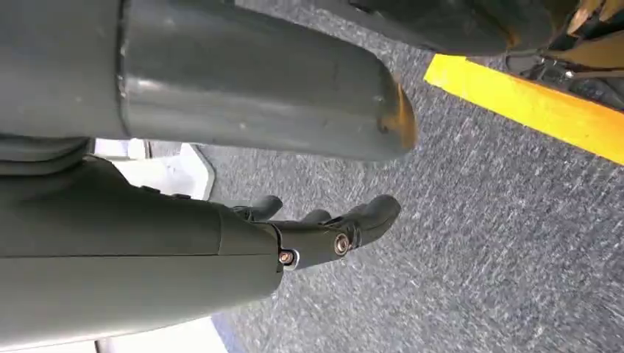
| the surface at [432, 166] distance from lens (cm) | 55 |
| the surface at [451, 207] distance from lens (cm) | 53 |
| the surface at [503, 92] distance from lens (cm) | 47 |
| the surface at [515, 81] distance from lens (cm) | 46 |
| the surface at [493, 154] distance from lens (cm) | 48 |
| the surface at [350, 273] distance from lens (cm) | 67 |
